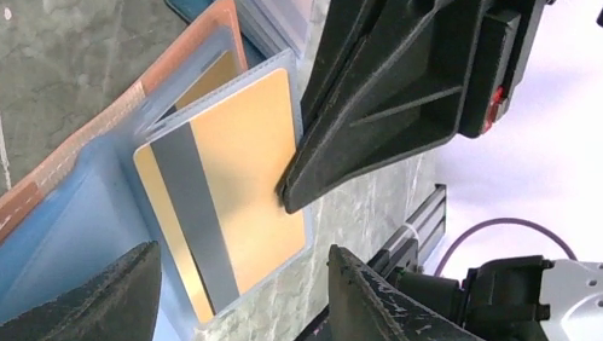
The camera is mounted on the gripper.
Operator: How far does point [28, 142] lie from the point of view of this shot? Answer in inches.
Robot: 6.0
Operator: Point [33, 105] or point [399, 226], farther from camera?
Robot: point [399, 226]
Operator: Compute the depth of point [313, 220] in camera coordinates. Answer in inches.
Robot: 13.8
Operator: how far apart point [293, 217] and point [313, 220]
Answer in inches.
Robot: 6.2
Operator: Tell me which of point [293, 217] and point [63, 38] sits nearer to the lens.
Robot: point [63, 38]
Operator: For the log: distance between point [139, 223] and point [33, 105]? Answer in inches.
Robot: 2.1
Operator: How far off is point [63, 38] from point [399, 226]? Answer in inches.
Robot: 17.4
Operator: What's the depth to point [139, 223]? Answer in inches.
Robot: 7.2
